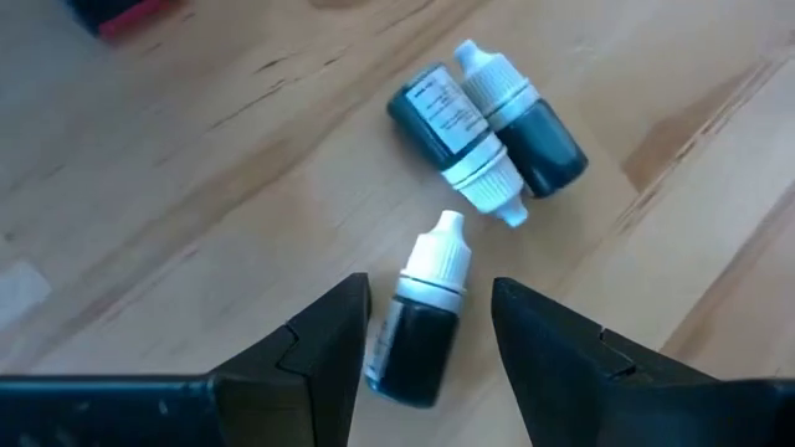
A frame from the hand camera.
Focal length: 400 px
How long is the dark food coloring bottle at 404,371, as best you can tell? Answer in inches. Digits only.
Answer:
1.9
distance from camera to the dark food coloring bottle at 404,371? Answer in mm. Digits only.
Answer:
95
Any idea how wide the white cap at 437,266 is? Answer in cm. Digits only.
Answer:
1.4
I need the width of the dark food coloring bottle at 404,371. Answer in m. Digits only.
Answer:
0.016
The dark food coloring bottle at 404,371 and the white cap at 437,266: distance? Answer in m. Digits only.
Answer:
0.026
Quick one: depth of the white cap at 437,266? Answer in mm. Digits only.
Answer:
97
